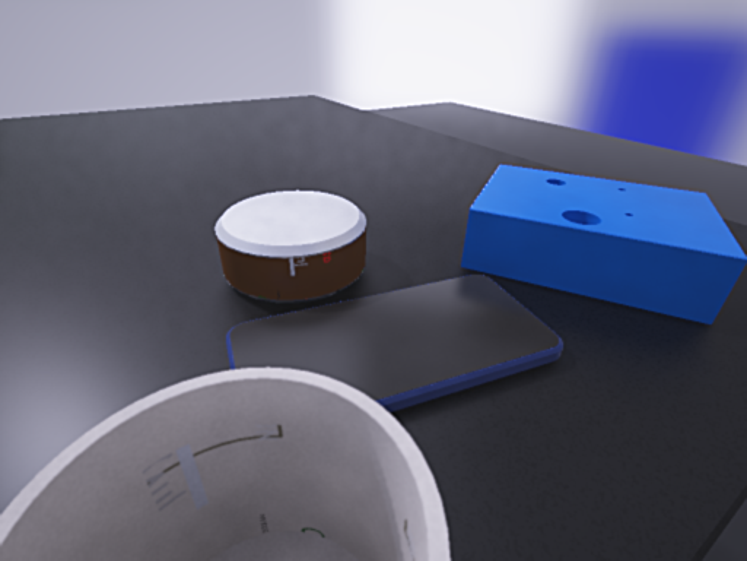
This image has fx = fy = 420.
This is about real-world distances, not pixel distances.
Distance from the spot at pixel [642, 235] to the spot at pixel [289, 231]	183 millimetres
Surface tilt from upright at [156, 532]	0 deg
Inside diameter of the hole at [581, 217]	21 millimetres
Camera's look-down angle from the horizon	32 deg
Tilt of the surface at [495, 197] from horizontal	0 deg
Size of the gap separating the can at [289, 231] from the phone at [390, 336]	11 millimetres
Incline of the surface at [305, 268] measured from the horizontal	90 deg
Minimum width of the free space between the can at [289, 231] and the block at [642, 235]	60 millimetres
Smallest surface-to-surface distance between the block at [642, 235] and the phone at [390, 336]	16 millimetres
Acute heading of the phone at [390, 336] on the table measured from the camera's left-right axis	22 deg
